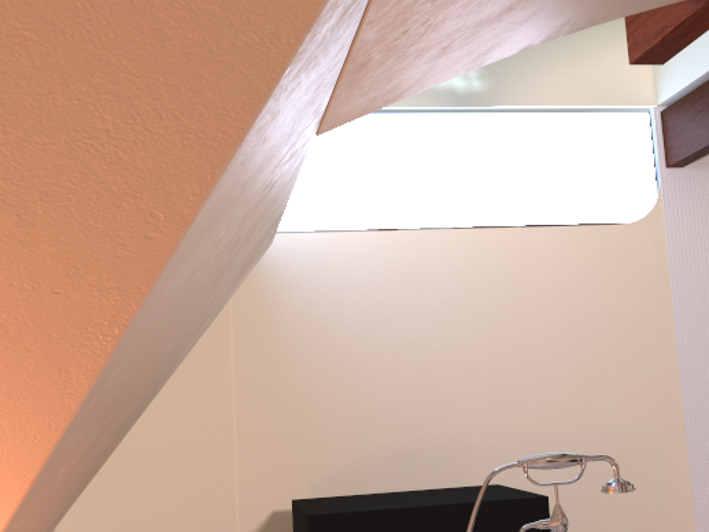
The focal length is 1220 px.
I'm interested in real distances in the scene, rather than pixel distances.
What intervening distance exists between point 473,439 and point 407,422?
0.31 metres

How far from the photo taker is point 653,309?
18.8ft

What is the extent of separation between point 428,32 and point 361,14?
0.36 metres

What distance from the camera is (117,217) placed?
120 centimetres

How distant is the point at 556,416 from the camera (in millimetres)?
5610

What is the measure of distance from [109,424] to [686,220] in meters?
4.22

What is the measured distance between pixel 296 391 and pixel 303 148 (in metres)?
3.70

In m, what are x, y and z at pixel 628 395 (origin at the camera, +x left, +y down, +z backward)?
(-1.29, 0.61, -5.66)

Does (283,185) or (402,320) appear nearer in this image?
(283,185)

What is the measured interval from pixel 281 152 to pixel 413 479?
4102 millimetres

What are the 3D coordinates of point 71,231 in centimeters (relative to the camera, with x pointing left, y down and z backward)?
(27, -3, -121)

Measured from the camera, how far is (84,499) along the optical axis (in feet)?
17.5

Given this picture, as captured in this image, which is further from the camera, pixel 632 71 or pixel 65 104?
pixel 632 71

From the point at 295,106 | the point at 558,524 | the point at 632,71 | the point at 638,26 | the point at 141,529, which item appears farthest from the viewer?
the point at 632,71

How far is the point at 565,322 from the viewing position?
5673mm

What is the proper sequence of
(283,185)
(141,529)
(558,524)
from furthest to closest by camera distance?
1. (141,529)
2. (558,524)
3. (283,185)

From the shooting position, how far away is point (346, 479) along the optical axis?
5.47m

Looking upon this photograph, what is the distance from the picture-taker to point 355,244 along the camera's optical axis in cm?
561

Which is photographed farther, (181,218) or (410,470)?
(410,470)

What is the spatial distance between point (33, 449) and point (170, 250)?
434mm

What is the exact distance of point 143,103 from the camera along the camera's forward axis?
1.08m

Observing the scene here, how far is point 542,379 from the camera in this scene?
18.4 ft

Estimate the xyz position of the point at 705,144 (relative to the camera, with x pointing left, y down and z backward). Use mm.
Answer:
(-1585, -547, -5357)
